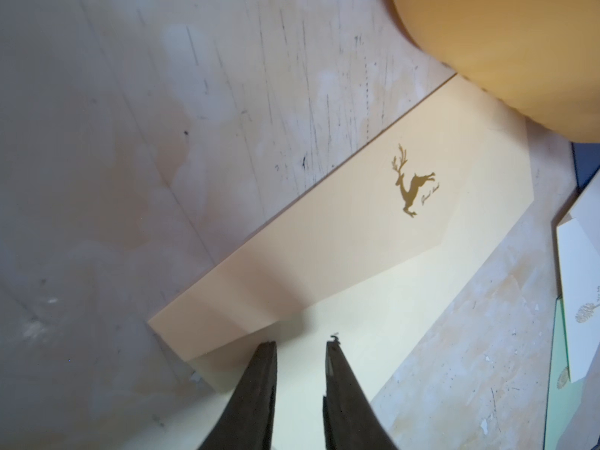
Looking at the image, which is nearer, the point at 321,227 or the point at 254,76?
the point at 254,76

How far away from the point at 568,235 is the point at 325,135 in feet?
0.838

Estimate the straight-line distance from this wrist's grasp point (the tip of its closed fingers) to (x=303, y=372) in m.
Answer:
0.019

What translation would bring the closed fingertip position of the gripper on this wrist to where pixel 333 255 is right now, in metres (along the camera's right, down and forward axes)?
(0.016, -0.035, 0.009)

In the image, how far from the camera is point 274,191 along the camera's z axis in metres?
0.087

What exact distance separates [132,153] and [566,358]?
17.46 inches

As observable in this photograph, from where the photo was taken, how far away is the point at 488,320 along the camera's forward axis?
0.613 feet

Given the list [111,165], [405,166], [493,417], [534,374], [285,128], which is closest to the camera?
[111,165]

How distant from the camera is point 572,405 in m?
0.351

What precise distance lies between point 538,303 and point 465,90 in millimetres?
207

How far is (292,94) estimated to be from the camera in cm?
8.4

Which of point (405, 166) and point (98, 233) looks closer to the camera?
point (98, 233)

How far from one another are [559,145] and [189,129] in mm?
257

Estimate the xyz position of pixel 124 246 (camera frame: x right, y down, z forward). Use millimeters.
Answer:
(-49, 5, 69)

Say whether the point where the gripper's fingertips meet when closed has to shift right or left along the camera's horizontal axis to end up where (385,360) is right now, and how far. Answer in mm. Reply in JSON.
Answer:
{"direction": "right", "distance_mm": 47}

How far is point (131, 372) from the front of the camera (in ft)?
0.253

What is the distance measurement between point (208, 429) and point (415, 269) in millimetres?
112

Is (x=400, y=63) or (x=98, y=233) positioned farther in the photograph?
(x=400, y=63)

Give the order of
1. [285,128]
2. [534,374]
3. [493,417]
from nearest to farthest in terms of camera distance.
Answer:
[285,128] → [493,417] → [534,374]

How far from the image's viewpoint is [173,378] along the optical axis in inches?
3.29

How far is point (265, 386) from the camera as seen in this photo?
0.254 ft

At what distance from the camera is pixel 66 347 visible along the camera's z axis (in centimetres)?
6.8

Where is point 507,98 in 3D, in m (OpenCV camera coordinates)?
(0.109, -0.062, 0.132)

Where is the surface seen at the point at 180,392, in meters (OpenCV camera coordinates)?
(-0.040, 0.053, 0.086)

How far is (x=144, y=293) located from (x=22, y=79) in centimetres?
5.6

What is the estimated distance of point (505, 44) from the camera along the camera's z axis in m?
0.098

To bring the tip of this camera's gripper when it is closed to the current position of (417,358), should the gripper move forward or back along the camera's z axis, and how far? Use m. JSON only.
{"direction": "forward", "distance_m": 0.054}
